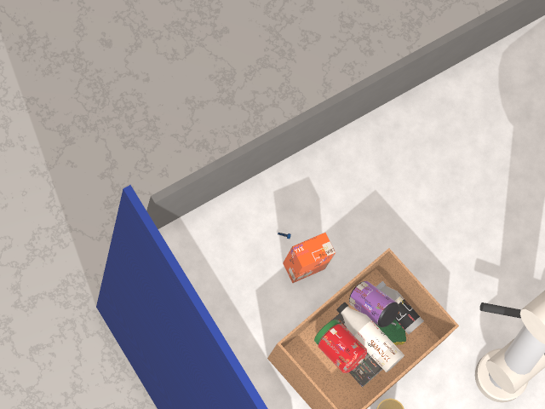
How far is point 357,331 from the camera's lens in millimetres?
4652

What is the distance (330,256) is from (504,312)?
1.515ft

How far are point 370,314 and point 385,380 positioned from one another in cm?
19.4

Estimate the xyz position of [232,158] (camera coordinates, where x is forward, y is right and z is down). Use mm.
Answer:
(4590, -98, -111)

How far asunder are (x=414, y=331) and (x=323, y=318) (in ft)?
0.781

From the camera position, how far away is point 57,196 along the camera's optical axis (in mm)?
5462

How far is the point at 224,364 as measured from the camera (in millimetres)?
4285

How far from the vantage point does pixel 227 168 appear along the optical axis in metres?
4.638

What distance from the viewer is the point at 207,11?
18.694ft

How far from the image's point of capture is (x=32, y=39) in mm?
5592

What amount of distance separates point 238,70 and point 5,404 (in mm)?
1220

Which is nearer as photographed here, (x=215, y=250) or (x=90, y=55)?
(x=215, y=250)

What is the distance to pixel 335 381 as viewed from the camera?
476.5cm

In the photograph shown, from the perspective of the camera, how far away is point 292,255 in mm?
4717

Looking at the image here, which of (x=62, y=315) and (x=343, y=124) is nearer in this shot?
(x=343, y=124)

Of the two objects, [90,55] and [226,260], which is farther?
[90,55]

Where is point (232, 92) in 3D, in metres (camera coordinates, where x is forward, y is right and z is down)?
(5.634, -0.118, -0.334)

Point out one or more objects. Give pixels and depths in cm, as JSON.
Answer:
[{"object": "bottle", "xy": [371, 337], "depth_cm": 464.3}]
